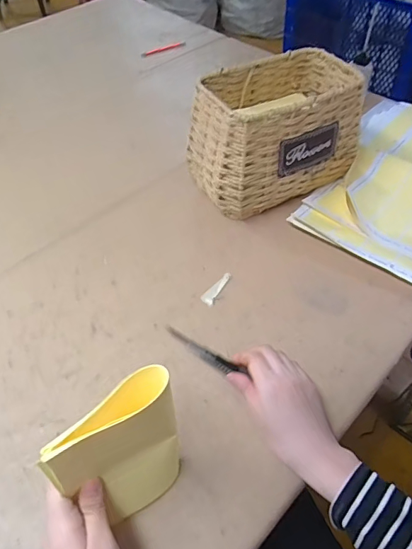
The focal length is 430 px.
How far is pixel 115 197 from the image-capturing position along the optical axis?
0.691 m

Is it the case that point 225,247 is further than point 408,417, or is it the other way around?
point 408,417

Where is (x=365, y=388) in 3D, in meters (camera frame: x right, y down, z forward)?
(0.184, 0.131, 0.499)

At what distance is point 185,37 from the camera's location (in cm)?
106.7

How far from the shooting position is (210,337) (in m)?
0.537

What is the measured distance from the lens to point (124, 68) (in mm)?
996

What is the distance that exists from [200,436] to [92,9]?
1.179m

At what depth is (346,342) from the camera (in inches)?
21.13

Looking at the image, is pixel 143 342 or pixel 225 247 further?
pixel 225 247

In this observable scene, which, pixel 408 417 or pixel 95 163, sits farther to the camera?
pixel 408 417

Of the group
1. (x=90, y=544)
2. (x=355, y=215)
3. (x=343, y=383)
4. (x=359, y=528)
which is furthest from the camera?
(x=355, y=215)

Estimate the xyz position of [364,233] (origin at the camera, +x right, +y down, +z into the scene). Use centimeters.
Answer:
(23.1, -6.0, 62.8)

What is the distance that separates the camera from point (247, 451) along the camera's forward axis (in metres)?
0.446

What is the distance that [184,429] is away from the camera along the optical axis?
0.472 meters

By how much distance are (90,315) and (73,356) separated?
6.1 cm

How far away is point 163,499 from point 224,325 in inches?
8.30

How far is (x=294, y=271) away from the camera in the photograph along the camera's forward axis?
59.6 centimetres

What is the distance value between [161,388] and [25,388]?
24.2 cm

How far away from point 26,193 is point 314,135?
1.511 ft

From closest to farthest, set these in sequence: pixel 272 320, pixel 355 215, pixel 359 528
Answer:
pixel 359 528 → pixel 272 320 → pixel 355 215

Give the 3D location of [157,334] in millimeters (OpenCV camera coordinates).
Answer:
(-61, 76, 543)

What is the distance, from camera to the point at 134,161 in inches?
29.85

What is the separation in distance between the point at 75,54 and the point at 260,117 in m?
0.698
